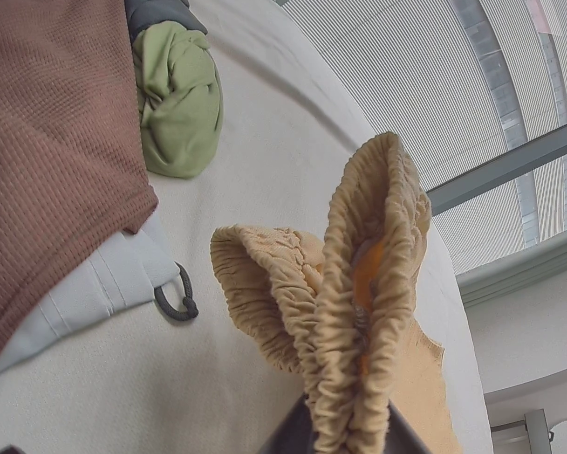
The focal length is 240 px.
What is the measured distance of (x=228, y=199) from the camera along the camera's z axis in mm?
198

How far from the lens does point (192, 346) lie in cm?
12.6

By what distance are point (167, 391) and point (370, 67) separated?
4.026ft

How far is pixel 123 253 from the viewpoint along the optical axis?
0.367ft

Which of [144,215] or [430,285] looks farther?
[430,285]

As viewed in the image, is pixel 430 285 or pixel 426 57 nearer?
pixel 430 285

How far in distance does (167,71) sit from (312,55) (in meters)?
0.74

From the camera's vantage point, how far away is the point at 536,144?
2.829ft

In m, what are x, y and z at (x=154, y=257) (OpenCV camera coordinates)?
(-0.071, 0.015, 0.128)

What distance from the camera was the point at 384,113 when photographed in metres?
1.06

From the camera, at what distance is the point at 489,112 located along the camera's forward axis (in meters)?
0.90

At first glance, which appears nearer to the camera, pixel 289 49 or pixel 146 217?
pixel 146 217

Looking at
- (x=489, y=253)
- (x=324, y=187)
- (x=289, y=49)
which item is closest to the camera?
(x=324, y=187)

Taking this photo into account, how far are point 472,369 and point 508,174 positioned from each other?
1.07 meters

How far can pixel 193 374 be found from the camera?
0.388ft

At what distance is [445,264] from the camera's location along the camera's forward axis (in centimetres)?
97.0

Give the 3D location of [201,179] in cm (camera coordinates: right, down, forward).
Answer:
(-6.3, -3.7, 18.8)

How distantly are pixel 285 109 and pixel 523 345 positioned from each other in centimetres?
214.5

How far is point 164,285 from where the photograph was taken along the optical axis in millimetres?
130

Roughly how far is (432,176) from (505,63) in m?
0.73

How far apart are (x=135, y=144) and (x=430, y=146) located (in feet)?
4.46

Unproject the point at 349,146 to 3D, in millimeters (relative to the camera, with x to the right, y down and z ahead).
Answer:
(136, -177, 497)

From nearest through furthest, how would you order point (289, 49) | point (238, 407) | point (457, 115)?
point (238, 407), point (289, 49), point (457, 115)
